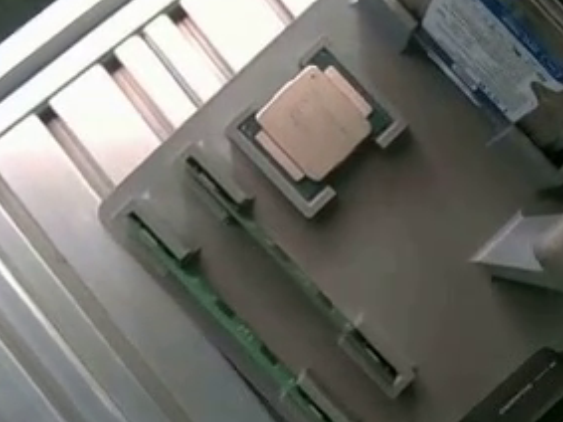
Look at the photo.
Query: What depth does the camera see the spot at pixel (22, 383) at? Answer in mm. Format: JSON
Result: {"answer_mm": 385}
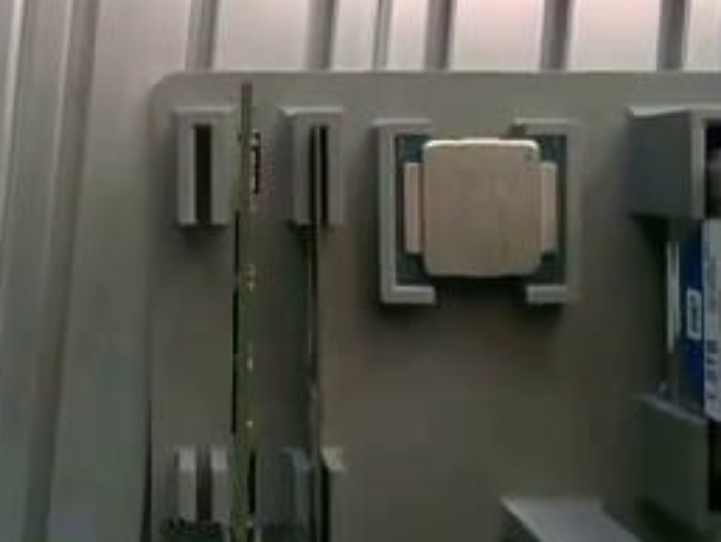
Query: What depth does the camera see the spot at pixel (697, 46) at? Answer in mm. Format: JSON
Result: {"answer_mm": 394}
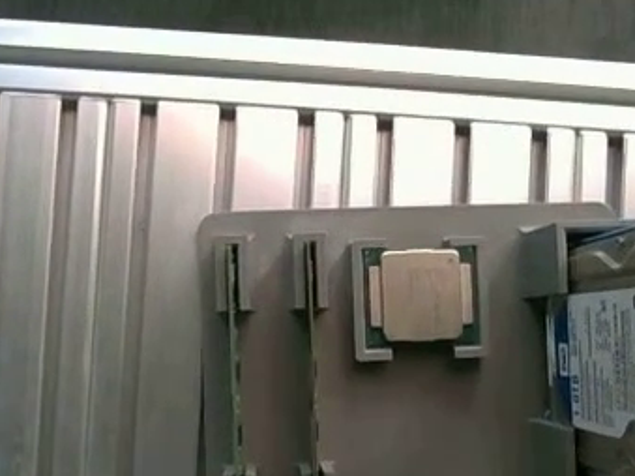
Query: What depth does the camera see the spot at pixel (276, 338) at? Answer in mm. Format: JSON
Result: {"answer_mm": 357}
